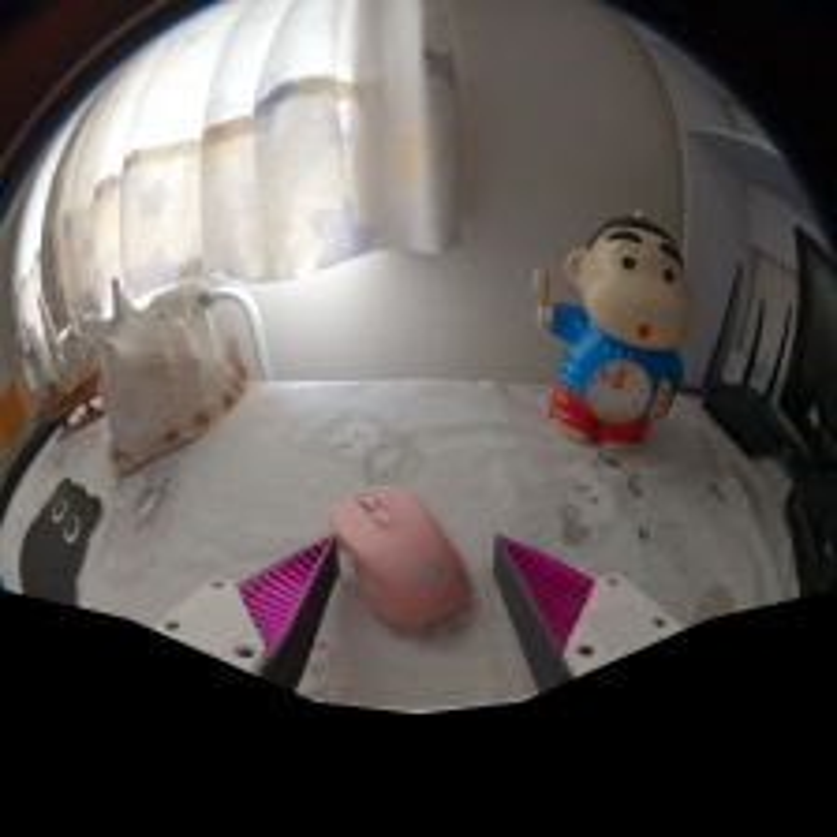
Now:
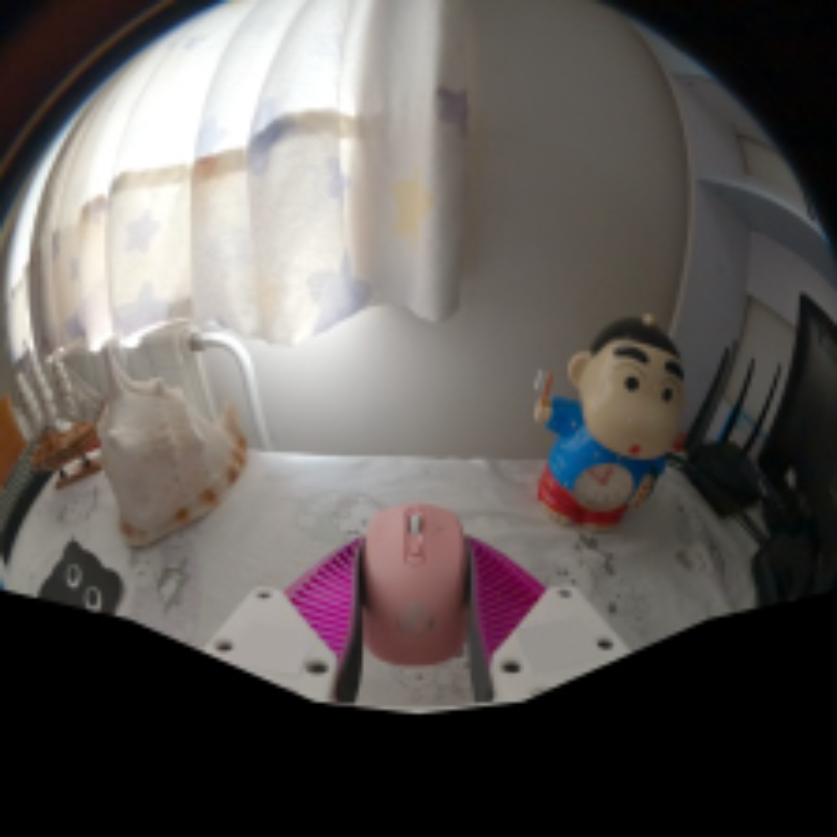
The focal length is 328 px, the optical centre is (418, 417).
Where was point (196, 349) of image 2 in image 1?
[205, 304]
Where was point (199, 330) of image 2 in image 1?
[209, 285]
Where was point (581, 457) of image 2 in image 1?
[590, 358]
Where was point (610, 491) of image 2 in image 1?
[627, 399]
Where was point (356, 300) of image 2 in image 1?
[360, 243]
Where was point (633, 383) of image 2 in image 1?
[630, 262]
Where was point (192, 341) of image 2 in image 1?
[201, 296]
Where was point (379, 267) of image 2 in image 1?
[381, 211]
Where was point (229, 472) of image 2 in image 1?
[225, 398]
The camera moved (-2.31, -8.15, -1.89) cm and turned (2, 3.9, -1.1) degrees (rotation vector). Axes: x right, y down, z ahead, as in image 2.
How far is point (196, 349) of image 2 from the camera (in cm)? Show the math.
In image 1: (205, 304)
Lens distortion: too large to triangulate
Estimated depth ≈ 50.7 cm
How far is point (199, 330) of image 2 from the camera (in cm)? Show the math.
In image 1: (209, 285)
Lens distortion: too large to triangulate
Estimated depth ≈ 49.4 cm
